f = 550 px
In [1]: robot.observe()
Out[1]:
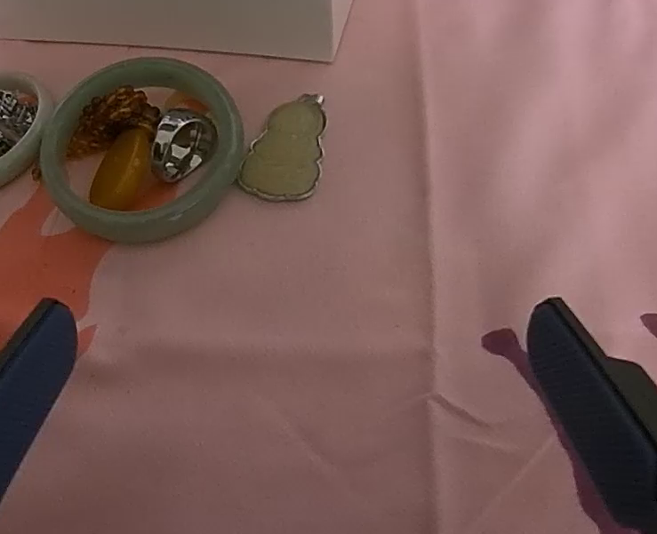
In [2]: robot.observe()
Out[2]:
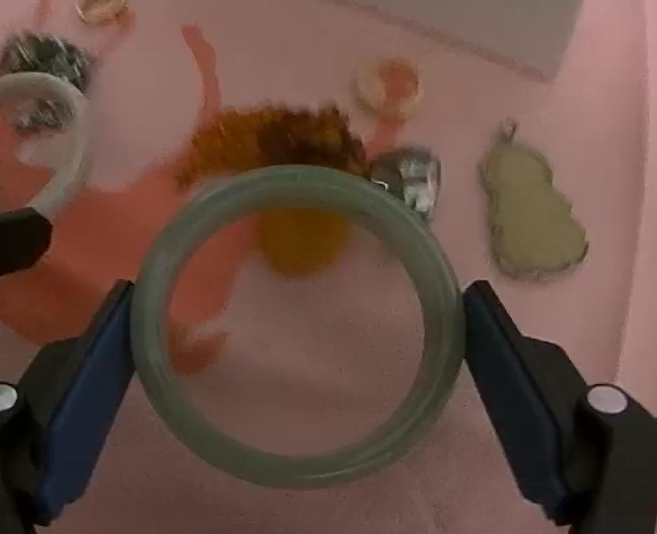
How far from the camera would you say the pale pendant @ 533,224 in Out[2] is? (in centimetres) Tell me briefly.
It's roughly 14.8 cm from the lens.
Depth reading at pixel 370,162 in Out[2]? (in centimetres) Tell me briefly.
It's about 15.6 cm away.
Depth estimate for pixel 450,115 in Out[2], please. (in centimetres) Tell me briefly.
Somewhere near 16.6 cm.
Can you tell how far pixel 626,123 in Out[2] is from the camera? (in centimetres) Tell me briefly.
About 16.1 cm.
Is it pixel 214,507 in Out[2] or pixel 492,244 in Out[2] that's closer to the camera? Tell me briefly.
Pretty sure it's pixel 214,507 in Out[2].
